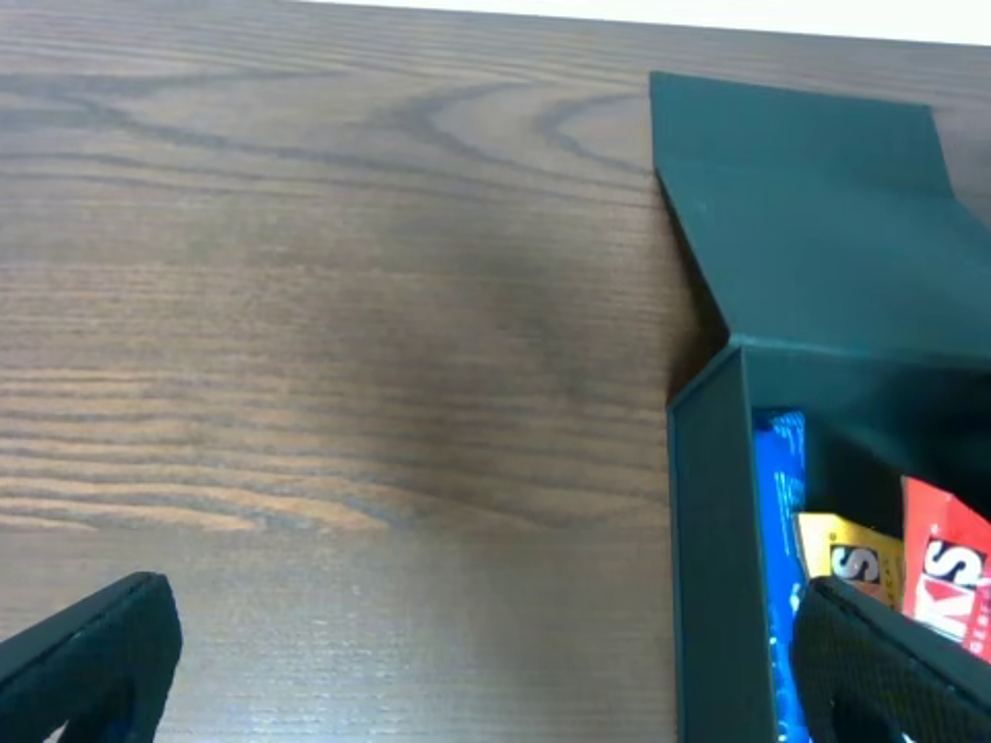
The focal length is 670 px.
Question: A graduated filter darkens the photo progressively toward its top edge. Which of the red packet @ (973, 566) or the lid @ (853, 267) gets darkened more?
Answer: the lid

Question: From the camera's perspective, should a hand pushing the red packet @ (973, 566) sideways away from the gripper start on its right or left side?
Answer: left

